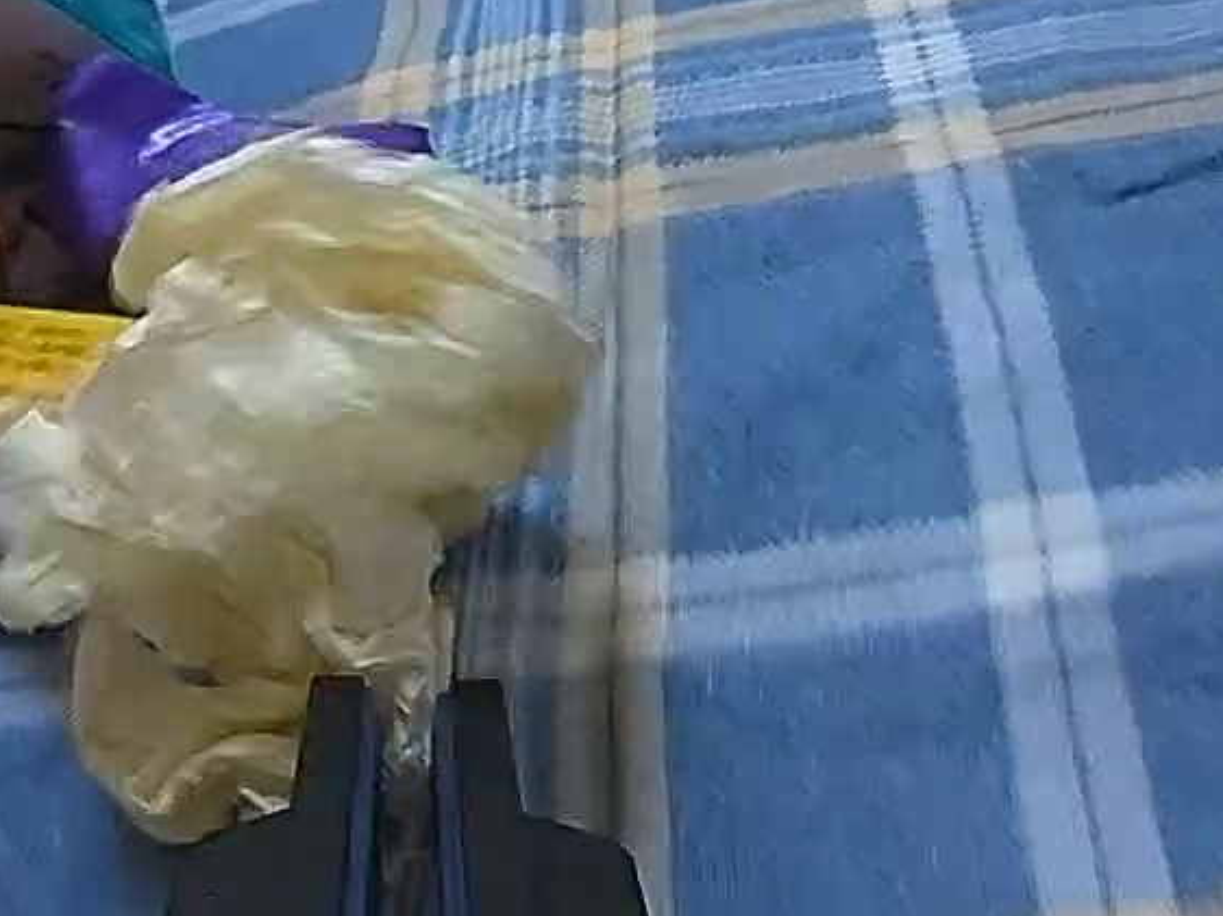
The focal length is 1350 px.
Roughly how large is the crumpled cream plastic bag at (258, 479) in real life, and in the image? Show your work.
Physical size ≈ 7.1 cm
Edges: (72, 742), (471, 179)
Size in pixels = √((471 − 72)² + (742 − 179)²) = 690 px
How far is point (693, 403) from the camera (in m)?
0.159
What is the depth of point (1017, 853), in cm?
11.1
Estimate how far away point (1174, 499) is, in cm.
12.7
